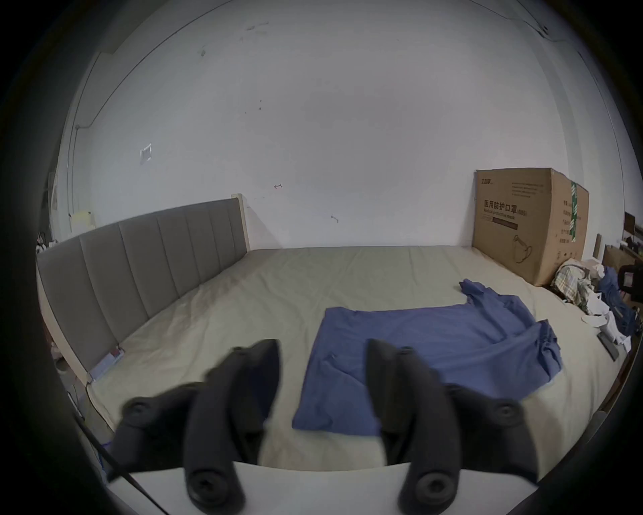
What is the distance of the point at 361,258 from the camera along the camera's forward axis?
2.950 ft

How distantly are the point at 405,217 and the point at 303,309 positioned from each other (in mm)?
832

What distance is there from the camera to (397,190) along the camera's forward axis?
0.990 meters

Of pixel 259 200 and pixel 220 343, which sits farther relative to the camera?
pixel 259 200

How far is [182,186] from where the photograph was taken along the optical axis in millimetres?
1167

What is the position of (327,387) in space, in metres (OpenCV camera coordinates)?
(0.010, 0.227, 0.285)

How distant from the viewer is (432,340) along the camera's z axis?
355 millimetres

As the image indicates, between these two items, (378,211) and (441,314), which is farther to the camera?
(378,211)

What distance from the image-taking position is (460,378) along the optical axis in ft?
0.798

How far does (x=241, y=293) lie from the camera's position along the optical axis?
63.6cm

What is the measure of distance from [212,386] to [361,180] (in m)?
1.100

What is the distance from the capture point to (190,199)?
3.913 feet

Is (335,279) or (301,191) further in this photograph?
(301,191)

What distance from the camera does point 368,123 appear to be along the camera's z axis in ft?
2.880

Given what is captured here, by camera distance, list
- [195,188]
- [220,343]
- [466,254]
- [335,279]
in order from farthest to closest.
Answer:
[195,188] → [466,254] → [335,279] → [220,343]

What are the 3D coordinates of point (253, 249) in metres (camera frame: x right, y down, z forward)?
(-0.467, -0.061, 1.246)

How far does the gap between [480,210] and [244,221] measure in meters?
1.508

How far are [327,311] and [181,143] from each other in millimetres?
1634

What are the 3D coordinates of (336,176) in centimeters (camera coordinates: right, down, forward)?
(8.0, -46.7, 101.6)

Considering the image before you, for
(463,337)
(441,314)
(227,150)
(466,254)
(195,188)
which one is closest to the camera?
(463,337)

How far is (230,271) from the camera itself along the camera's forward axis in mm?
861

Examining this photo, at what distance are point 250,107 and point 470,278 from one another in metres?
1.521

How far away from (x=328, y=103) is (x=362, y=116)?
21.1 centimetres
